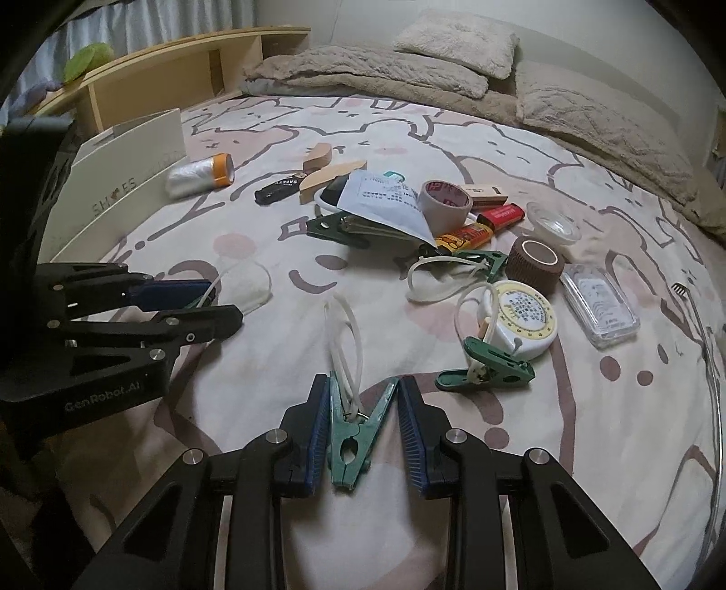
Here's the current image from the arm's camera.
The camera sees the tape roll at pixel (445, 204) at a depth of 7.6 inches.
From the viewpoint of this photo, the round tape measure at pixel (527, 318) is 5.5 inches away.
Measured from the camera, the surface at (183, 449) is 4.0 inches away.
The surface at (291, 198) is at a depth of 9.8 inches.
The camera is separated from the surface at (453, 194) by 8.2 inches.
